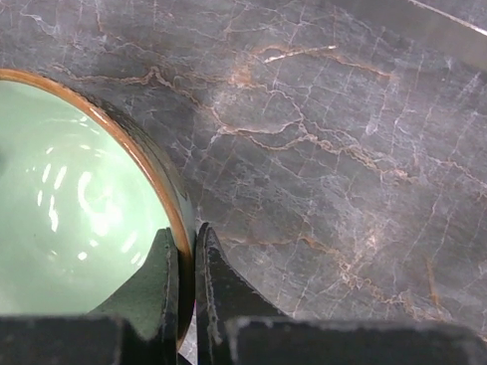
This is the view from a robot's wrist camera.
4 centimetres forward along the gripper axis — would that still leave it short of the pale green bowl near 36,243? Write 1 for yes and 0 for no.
0

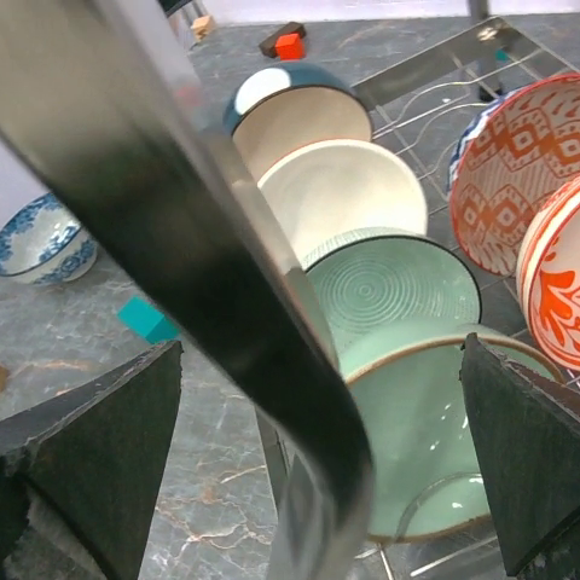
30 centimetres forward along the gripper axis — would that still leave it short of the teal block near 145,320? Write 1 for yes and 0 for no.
0

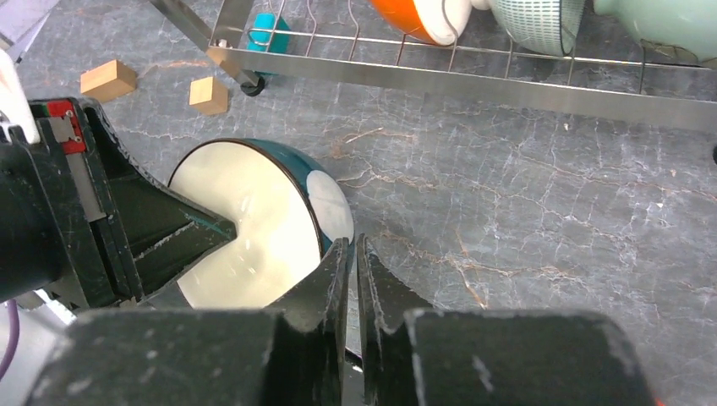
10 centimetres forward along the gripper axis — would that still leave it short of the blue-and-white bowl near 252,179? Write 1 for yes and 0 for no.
0

